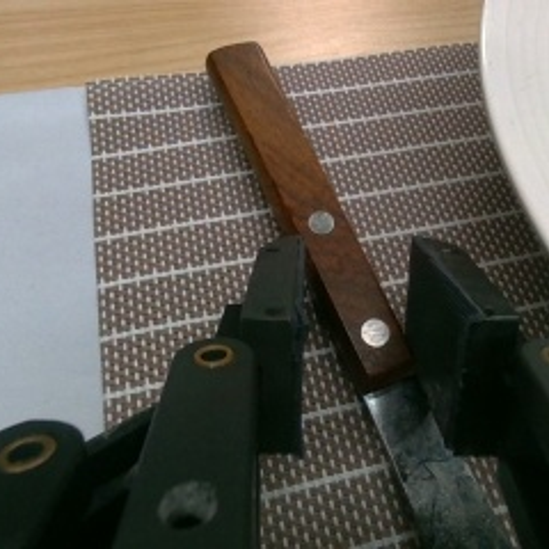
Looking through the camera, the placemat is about 0.14 m away.
